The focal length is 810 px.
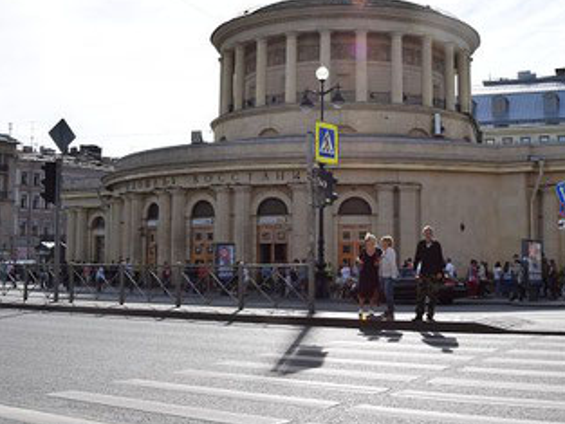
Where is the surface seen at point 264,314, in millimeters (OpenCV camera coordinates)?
(-417, 2458, 19681)

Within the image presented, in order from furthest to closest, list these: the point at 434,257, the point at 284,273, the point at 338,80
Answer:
the point at 338,80 → the point at 284,273 → the point at 434,257

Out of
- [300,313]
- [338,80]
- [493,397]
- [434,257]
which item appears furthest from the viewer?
[338,80]

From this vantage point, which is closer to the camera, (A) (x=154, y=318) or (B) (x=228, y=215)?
(A) (x=154, y=318)

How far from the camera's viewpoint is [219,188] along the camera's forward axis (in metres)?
36.9

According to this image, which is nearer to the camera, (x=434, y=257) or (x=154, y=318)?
(x=434, y=257)

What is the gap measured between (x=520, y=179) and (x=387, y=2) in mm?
13421

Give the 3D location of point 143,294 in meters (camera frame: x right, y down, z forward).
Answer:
(-4.63, 2.78, 28.03)

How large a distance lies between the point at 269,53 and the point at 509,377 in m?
39.3

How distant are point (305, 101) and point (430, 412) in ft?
75.9

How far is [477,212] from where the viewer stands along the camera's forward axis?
121 feet

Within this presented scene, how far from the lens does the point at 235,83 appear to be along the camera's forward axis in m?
48.3

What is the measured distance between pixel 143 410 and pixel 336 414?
1.90 meters

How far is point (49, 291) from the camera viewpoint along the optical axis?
35.3 m

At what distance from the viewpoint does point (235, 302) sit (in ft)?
80.3

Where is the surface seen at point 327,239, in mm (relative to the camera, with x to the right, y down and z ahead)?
(1978, 1176, 35492)

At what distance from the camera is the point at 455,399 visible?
8.31 m

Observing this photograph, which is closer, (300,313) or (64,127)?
(300,313)

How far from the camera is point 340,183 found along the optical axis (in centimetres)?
3559

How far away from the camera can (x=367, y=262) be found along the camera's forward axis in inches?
745

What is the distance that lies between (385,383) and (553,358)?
3.25 metres

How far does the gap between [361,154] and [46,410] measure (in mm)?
27775

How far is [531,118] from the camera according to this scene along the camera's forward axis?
77.0 metres
